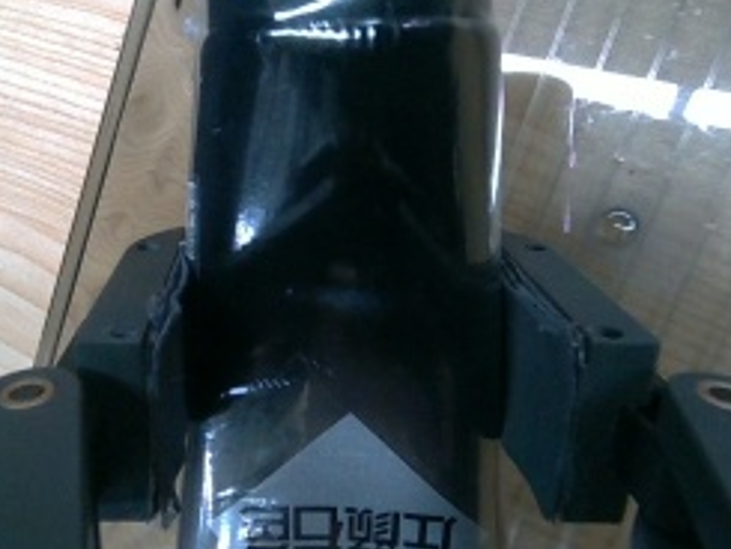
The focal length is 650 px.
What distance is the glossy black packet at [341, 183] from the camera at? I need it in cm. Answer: Close to 7.7 cm.
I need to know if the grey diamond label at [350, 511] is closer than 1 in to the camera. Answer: no
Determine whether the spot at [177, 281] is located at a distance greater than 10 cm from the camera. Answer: no
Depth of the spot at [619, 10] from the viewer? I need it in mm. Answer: Its depth is about 142 mm.
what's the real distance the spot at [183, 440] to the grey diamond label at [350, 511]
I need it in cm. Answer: Straight line: 2.3 cm.
